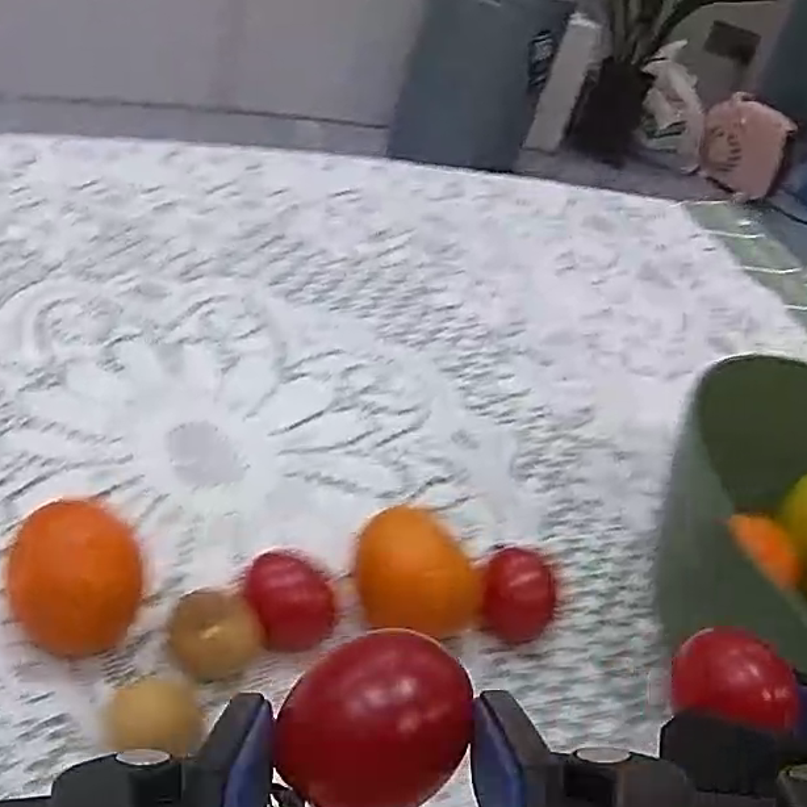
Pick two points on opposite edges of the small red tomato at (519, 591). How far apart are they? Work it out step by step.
Real size ≈ 3.3 cm
Edge pixels: (519, 547), (519, 644)
Size in the image = 644 − 547 = 97 px
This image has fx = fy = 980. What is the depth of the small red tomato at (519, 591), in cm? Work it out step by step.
Depth = focal length × real size ÷ size in the image = 980 × 3.3 ÷ 97 = 33.3 cm
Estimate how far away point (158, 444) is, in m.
0.360
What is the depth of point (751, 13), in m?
2.244
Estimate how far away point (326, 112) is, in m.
1.797
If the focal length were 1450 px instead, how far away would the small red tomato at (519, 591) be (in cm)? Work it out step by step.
Depth = focal length × real size ÷ size in the image = 1450 × 3.3 ÷ 97 = 49.3 cm
